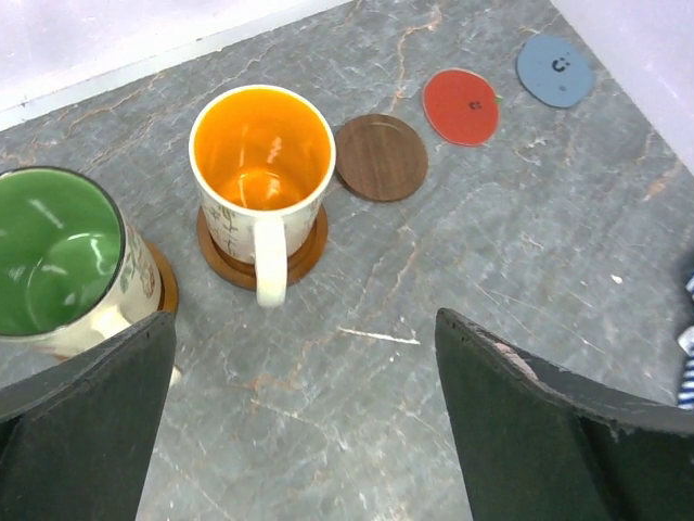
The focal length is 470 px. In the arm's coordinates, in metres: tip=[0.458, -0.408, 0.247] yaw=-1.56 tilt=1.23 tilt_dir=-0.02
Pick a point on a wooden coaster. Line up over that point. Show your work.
Wooden coaster: at (383, 157)
Where the gripper would land: (278, 385)
Offset right in the picture ~ 0.093 m
Offset up in the picture ~ 0.200 m
Picture right, in the arm's axes = (cos(yaw), sin(yaw)) = (cos(-1.56), sin(-1.56)) = (0.011, -1.000)
Picture up, in the arm's axes = (-sin(yaw), cos(yaw)) = (1.000, 0.011)
Move = offset right * picture right + offset up * picture up = 0.093 * (0.011, -1.000) + 0.200 * (1.000, 0.011) = (0.201, -0.091) m
Goal = tip + move = (0.458, -0.408) + (0.201, -0.091) = (0.659, -0.499) m
Distance to move = sqrt(0.201**2 + (-0.091)**2) = 0.221 m
Lined up before the move (within 0.02 m)? 0.221 >= 0.02, so no
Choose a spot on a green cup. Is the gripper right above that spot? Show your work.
Green cup: at (43, 268)
Where the gripper would land: (278, 385)
Offset right in the picture ~ -0.174 m
Offset up in the picture ~ 0.078 m
Picture right, in the arm's axes = (cos(yaw), sin(yaw)) = (cos(-1.56), sin(-1.56)) = (0.011, -1.000)
Picture up, in the arm's axes = (-sin(yaw), cos(yaw)) = (1.000, 0.011)
Move = offset right * picture right + offset up * picture up = -0.174 * (0.011, -1.000) + 0.078 * (1.000, 0.011) = (0.076, 0.175) m
Goal = tip + move = (0.458, -0.408) + (0.076, 0.175) = (0.534, -0.233) m
Distance to move = sqrt(0.076**2 + 0.175**2) = 0.191 m
Lined up (within 0.02 m)? 0.191 >= 0.02, so no
